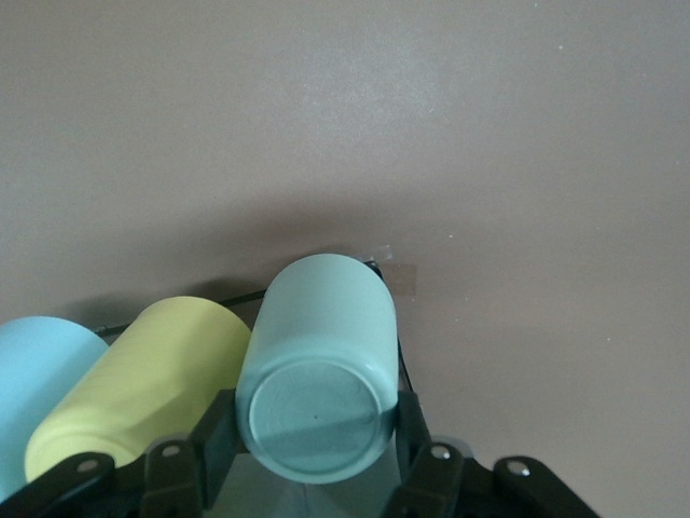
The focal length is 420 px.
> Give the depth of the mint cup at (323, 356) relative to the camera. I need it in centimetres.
13.3 centimetres.
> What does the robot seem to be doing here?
It seems to be reaching towards some pastel-coloured cups, perhaps to pick one up or move it.
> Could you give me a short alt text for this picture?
Three pastel cups lie bottoms-forward beside a plain greyish surface, with black gripper parts in the foreground.
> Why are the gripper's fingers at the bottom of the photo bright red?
They aren't red; the gripper parts along the bottom are black.
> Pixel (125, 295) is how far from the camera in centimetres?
28.8 centimetres.
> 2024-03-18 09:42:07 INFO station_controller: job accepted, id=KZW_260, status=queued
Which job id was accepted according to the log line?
KZW_260
